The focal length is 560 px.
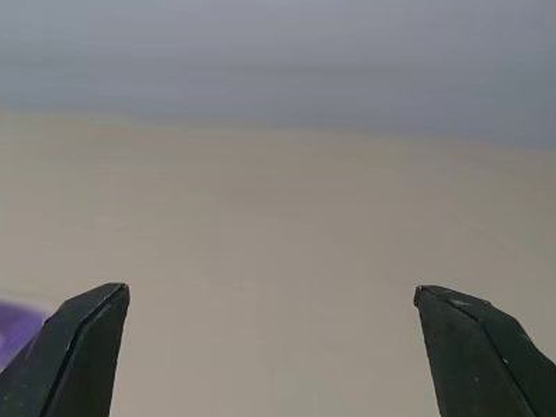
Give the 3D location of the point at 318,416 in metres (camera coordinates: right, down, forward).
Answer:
(0.027, 0.141, 0.372)

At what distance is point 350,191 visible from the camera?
2.498 feet

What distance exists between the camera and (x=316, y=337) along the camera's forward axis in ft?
1.493

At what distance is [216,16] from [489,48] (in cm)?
60.4

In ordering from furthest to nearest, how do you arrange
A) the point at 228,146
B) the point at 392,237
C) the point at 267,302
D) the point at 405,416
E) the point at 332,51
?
the point at 332,51, the point at 228,146, the point at 392,237, the point at 267,302, the point at 405,416

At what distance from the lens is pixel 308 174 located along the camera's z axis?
2.681 ft

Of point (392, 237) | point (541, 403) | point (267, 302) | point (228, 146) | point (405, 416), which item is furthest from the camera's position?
point (228, 146)

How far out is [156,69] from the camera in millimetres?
1391

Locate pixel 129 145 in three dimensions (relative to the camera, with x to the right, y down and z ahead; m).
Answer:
(-0.251, -0.108, 0.931)

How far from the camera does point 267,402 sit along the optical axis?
1.254ft

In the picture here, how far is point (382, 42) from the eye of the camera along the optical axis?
129.3 cm

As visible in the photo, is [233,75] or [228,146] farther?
[233,75]

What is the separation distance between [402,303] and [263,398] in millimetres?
180

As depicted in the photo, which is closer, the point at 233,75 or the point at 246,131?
the point at 246,131

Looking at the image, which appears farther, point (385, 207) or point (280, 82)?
point (280, 82)

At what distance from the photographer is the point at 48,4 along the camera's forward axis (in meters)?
1.365

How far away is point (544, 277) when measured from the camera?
56.7cm

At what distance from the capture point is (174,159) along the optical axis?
864 millimetres

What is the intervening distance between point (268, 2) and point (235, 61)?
15.2cm

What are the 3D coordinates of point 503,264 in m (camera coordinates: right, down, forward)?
(0.227, 0.058, 0.585)

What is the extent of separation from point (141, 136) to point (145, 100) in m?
0.485

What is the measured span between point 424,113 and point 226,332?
1014mm

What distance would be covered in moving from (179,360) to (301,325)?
0.111 meters
